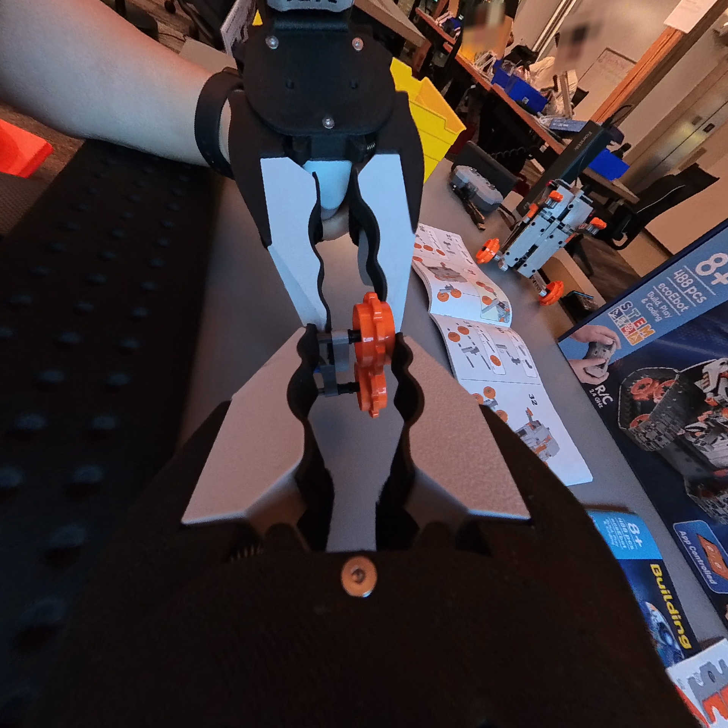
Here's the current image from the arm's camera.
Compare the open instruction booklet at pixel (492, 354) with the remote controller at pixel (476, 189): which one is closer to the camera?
I'd say the open instruction booklet.

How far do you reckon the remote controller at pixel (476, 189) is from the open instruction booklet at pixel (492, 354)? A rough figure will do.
Straight line: 39 centimeters.

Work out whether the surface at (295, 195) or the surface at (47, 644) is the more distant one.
The surface at (295, 195) is more distant.

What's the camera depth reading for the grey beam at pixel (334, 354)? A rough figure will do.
About 15 centimeters.

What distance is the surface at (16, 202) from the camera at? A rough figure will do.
Somewhere near 29 centimeters.

